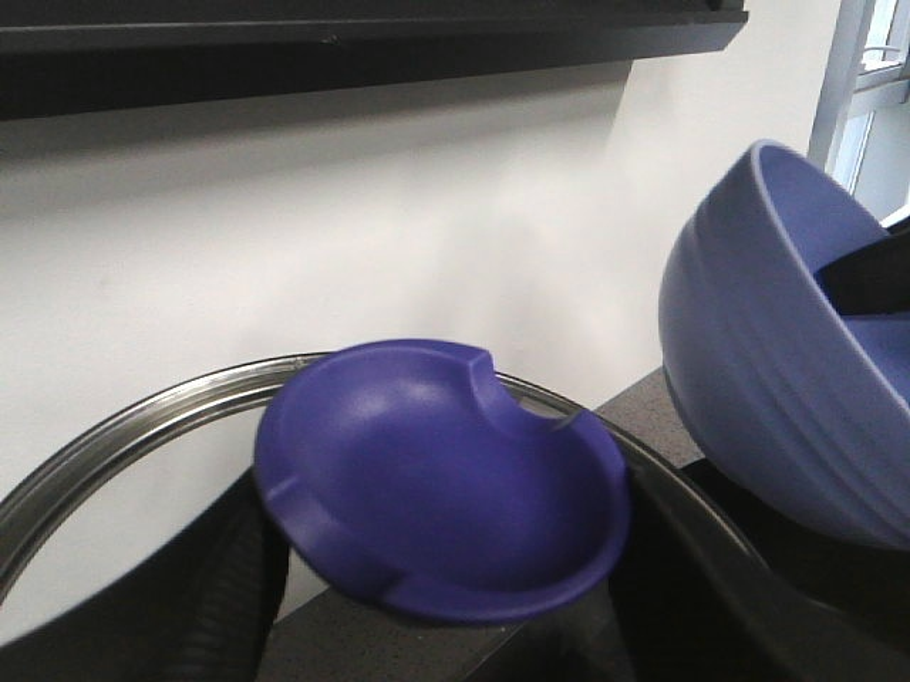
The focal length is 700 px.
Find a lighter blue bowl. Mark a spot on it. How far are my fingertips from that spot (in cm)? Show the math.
Where the fingertips would meet: at (453, 512), depth ≈ 11.6 cm
Lighter blue bowl: at (768, 370), depth ≈ 18.4 cm
Ahead = object depth - fingertip depth = 18.4 - 11.6 = 6.8 cm
Right of the fingertips ≈ 8.2 cm
Down from the fingertips ≈ -1.8 cm
Distance = √(ahead² + right² + down²) = √(6.8² + 8.2² + (-1.8)²) = 10.8 cm
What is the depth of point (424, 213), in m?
0.387
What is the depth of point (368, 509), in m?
0.109
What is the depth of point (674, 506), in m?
0.097
